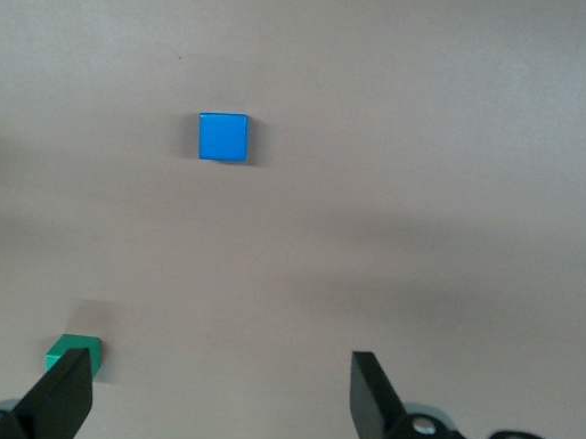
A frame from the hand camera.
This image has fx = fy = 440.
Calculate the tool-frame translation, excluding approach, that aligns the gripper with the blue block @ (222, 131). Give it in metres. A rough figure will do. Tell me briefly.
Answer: It's 0.02m left and 0.10m up in the gripper's frame.
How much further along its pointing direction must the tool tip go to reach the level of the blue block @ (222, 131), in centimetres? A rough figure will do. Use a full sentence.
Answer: Measured along the approach axis, the fingertips are short of the blue block @ (222, 131) by 32cm.
